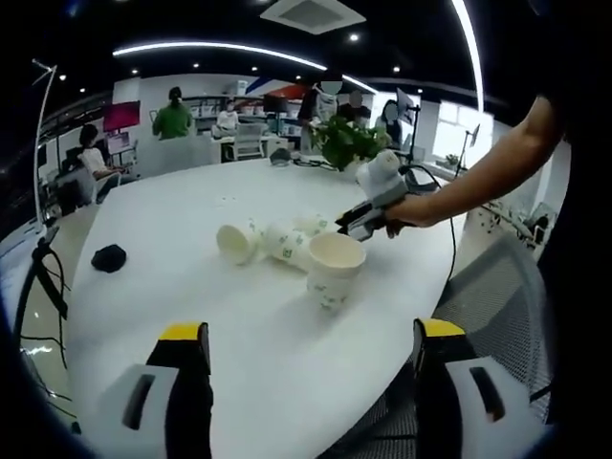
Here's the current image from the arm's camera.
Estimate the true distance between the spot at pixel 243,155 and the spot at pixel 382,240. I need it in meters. 2.922 m.
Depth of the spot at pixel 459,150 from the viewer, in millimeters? 3953 mm.
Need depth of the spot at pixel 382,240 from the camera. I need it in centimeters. 46.7 cm.
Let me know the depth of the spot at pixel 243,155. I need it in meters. 2.859 m.
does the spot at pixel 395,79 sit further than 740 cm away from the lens No.
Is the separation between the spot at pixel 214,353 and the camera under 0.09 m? No.
